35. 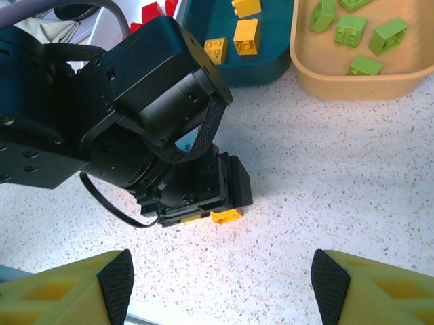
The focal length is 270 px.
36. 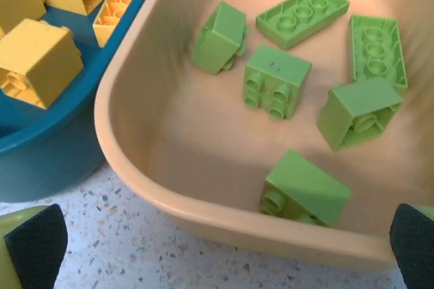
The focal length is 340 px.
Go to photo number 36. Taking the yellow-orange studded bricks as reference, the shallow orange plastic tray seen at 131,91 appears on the right side in the photo.
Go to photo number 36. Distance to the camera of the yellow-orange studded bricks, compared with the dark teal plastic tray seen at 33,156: farther.
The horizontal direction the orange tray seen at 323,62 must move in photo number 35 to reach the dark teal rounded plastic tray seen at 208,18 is left.
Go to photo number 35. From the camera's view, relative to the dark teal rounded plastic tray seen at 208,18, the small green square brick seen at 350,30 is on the right.
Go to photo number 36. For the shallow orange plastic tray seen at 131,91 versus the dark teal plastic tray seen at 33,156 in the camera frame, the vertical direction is up.
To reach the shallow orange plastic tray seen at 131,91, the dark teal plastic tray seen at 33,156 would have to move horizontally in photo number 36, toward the right.
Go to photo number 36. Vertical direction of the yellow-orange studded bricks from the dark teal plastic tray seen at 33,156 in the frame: up
